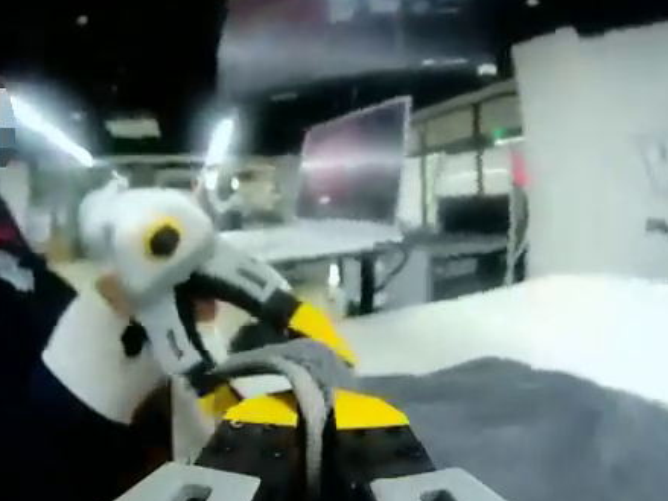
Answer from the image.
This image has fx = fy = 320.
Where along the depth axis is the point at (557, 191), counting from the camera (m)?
about 2.23 m
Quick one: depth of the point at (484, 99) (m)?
about 3.43 m
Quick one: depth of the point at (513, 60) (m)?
about 2.32 m
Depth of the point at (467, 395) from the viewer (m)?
about 0.25 m
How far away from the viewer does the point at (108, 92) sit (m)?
about 2.81 m
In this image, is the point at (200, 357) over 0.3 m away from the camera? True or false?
false
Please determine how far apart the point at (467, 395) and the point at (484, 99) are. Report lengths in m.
about 4.15 m
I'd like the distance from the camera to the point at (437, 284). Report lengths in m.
about 2.29 m
